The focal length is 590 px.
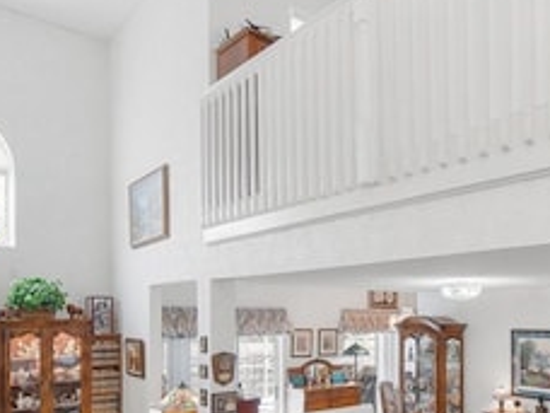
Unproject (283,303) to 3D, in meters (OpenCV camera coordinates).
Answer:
(0.13, 1.00, 5.95)

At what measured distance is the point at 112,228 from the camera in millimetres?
7082

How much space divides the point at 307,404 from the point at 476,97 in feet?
13.3

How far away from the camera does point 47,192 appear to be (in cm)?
689

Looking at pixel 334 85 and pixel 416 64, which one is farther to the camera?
pixel 334 85

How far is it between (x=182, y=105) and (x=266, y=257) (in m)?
2.11

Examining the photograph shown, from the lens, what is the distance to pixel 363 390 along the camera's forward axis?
7248 mm

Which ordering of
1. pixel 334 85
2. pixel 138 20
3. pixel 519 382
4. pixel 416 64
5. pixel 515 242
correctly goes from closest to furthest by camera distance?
pixel 515 242
pixel 416 64
pixel 334 85
pixel 519 382
pixel 138 20

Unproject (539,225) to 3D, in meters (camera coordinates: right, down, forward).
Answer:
(1.03, 0.07, 2.14)

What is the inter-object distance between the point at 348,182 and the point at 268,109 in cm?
102

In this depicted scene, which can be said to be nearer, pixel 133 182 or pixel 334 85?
pixel 334 85

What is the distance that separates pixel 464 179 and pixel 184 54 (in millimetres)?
3718

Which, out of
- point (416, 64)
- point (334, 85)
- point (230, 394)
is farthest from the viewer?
point (230, 394)

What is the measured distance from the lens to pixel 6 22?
6.99 m

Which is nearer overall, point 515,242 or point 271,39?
point 515,242

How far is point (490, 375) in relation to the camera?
5.84 m

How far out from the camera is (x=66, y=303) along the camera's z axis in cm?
649

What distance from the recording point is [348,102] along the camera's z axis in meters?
3.18

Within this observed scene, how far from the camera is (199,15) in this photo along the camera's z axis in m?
5.48

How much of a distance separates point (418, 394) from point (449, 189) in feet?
14.9

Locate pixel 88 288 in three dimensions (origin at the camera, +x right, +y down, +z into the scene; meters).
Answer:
(-1.94, 0.97, 6.92)

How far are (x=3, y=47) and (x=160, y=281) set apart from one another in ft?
9.64

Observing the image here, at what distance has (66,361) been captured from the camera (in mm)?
6166
